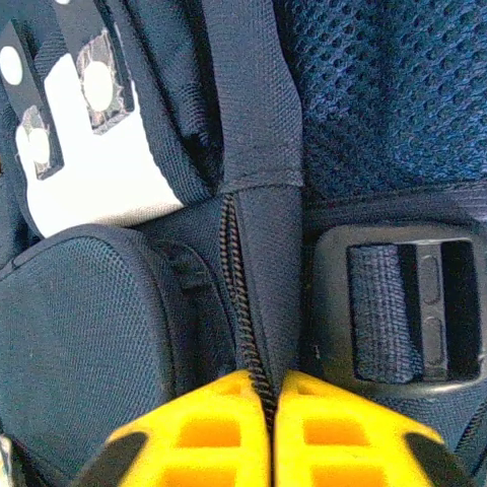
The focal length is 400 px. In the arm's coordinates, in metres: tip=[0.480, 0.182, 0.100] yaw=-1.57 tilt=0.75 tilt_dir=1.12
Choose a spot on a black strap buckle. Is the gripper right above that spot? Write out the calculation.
Black strap buckle: at (423, 304)
Spot straight below the gripper: (276, 389)
Offset right in the picture ≈ 0.027 m
Offset up in the picture ≈ 0.022 m
Picture right, in the arm's axes = (cos(yaw), sin(yaw)) = (cos(-1.57), sin(-1.57)) = (0.001, -1.000)
Picture up, in the arm's axes = (-sin(yaw), cos(yaw)) = (1.000, 0.001)
Move = offset right × picture right + offset up × picture up = 0.027 × (0.001, -1.000) + 0.022 × (1.000, 0.001) = (0.022, -0.027) m
New position = tip + move = (0.480, 0.182) + (0.022, -0.027) = (0.502, 0.155) m
Distance to move = √(0.022² + (-0.027)²) = 0.035 m
Lined up (within 0.02 m)? 0.035 ≥ 0.02, so no
